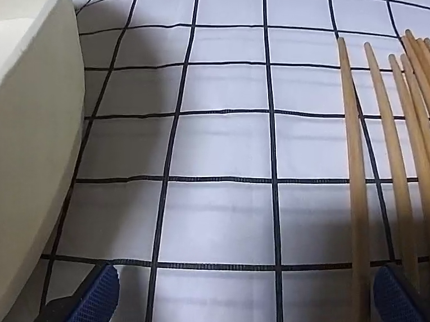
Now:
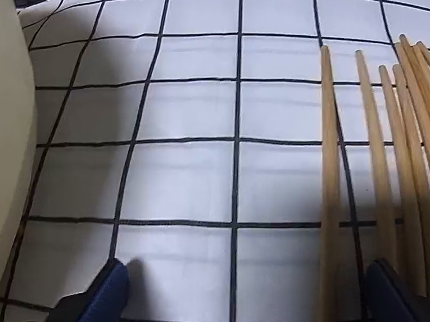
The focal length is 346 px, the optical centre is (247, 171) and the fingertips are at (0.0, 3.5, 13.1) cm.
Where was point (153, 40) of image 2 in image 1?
[186, 29]
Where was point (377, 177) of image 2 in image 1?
[392, 144]
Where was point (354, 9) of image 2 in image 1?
[364, 7]
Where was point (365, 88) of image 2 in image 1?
[375, 73]
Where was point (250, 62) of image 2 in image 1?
[276, 50]
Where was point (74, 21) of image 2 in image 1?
[109, 12]
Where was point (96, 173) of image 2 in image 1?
[144, 139]
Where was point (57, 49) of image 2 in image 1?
[95, 35]
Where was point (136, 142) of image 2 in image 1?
[179, 114]
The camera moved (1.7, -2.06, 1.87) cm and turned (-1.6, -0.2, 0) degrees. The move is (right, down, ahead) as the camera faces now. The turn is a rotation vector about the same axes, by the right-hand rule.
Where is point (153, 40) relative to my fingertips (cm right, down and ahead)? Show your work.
Same point in image 1: (186, 29)
Lens distortion: too large to triangulate
Depth ≈ 18.9 cm
Right of the camera ≈ -5.6 cm
Down from the camera ≈ -7.8 cm
From the fingertips = (right, down, depth) − fingertips = (-5.6, -7.8, 18.9) − (0.0, 3.5, 13.1) = (-5.6, -11.3, 5.8) cm
Would closing now pinch that exact spot? no
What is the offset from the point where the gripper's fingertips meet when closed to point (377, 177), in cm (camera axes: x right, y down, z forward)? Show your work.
Same point in image 1: (392, 144)
Lens distortion: large, but it has little effect on this depth
Without the rotation = (392, 144) rotated by (1.6, 0.2, 0) degrees = (394, 134)
Parallax in y = 134 − 177 = -43 px
Pixels from centre = 134 − 171 = -37 px
Depth = (focal length × move down − pixels from centre × move ahead) ÷ parallax = (346 × (-2.06) − (-37) × 1.87) ÷ (-43) = (-712.76 − (-69.19)) ÷ (-43) = -643.57 ÷ (-43) = 15.0 cm
Right of the camera ≈ 6.0 cm
Down from the camera ≈ 0.2 cm
From the fingertips = (right, down, depth) − fingertips = (6.0, 0.2, 15.0) − (0.0, 3.5, 13.1) = (6.0, -3.3, 1.9) cm
Would closing now pinch that exact spot? no
